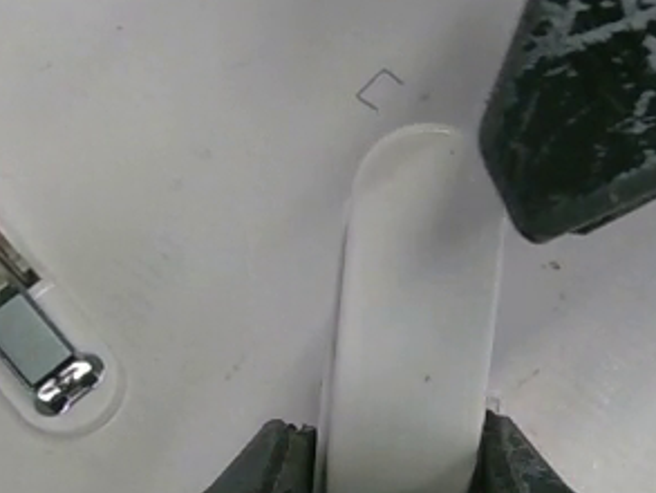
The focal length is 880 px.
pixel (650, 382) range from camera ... 0.230 m
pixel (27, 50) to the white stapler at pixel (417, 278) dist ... 0.190 m
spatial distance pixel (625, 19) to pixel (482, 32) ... 0.198 m
